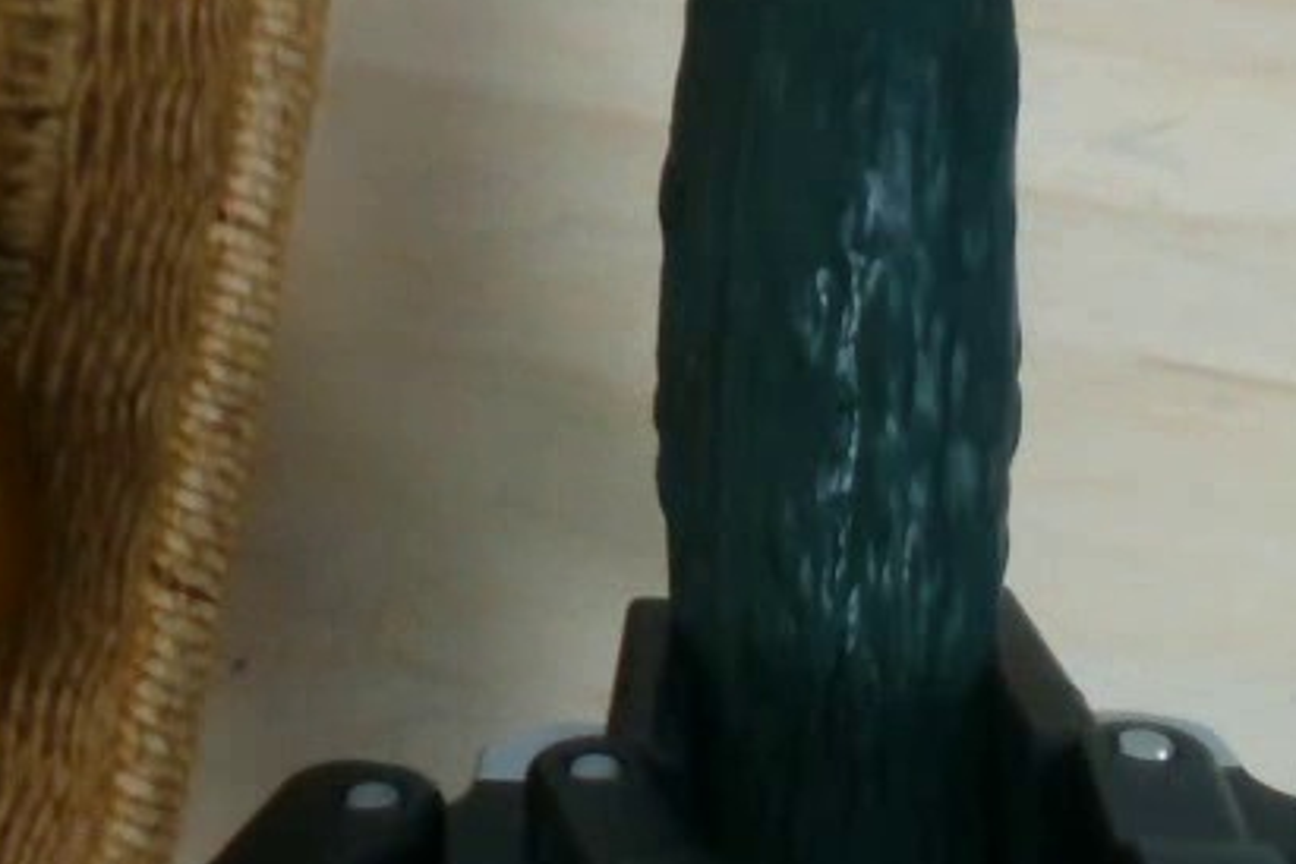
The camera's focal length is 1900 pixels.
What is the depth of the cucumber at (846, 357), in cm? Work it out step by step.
Real span ≈ 3.2 cm
Edges: (660, 357), (1016, 357)
Apparent span = 1016 − 660 = 356 px
Distance = focal length × real span ÷ apparent span = 1900 × 3.2 ÷ 356 = 17.1 cm
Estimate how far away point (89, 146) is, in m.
0.303
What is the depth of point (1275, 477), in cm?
31.0
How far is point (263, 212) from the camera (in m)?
0.234
